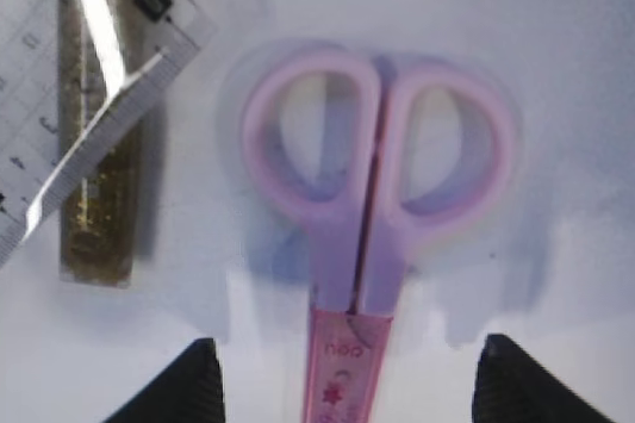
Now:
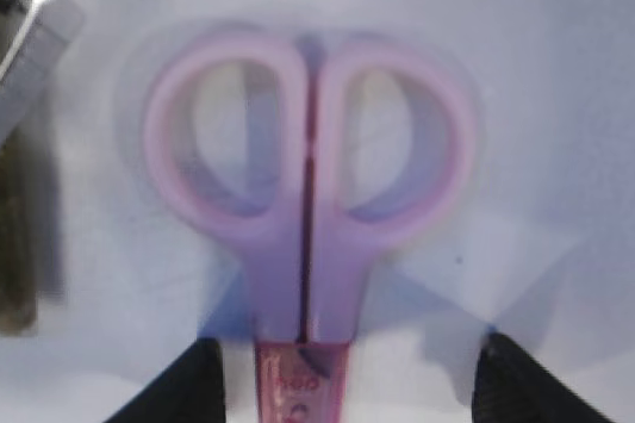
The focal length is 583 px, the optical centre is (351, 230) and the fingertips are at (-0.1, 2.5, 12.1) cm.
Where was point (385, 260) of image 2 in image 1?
[429, 249]
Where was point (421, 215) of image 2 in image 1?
[463, 212]
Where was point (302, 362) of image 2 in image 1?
[349, 332]
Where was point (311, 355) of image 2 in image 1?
[358, 327]
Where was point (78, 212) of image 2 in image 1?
[177, 187]
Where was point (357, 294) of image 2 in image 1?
[402, 277]
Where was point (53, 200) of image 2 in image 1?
[158, 175]
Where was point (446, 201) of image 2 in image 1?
[485, 202]
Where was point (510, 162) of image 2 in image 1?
[544, 172]
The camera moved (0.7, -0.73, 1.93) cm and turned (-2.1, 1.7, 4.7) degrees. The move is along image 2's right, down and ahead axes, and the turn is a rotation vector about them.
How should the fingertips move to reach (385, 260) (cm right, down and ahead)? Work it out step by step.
Match in image 1: (429, 249)
Lens distortion: small
Corrected for the turn = (429, 249) rotated by (2.1, -1.7, -4.7) degrees = (412, 222)
Parallax in y = 222 − 260 = -38 px
Pixels from centre = 222 − 230 = -8 px
Depth = (focal length × move down − pixels from centre × move ahead) / parallax = (583 × (-0.73) − (-8) × 1.93) / (-38) = (-425.59 − (-15.44)) / (-38) = -410.15 / (-38) = 10.8 cm
Right of the camera = (x − centre x) × depth / focal length = (385 − 351) × 10.8 / 583 = 0.6 cm
Down from the camera = (y − centre y) × depth / focal length = (260 − 230) × 10.8 / 583 = 0.6 cm
From the fingertips = (right, down, depth) − fingertips = (0.6, 0.6, 10.8) − (-0.1, 2.5, 12.1) = (0.7, -1.9, -1.3) cm
Would the fingertips close on that exact spot? no
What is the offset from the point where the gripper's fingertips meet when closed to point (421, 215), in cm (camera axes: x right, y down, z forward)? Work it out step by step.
Match in image 1: (463, 212)
Lens distortion: small
Corrected for the turn = (463, 212) rotated by (2.1, -1.7, -4.7) degrees = (443, 182)
Parallax in y = 182 − 215 = -33 px
Pixels from centre = 182 − 230 = -48 px
Depth = (focal length × move down − pixels from centre × move ahead) / parallax = (583 × (-0.73) − (-48) × 1.93) / (-33) = (-425.59 − (-92.64)) / (-33) = -332.95 / (-33) = 10.1 cm
Right of the camera = (x − centre x) × depth / focal length = (421 − 351) × 10.1 / 583 = 1.2 cm
Down from the camera = (y − centre y) × depth / focal length = (215 − 230) × 10.1 / 583 = -0.3 cm
From the fingertips = (right, down, depth) − fingertips = (1.2, -0.3, 10.1) − (-0.1, 2.5, 12.1) = (1.3, -2.8, -2.0) cm
Would the fingertips close on that exact spot? no
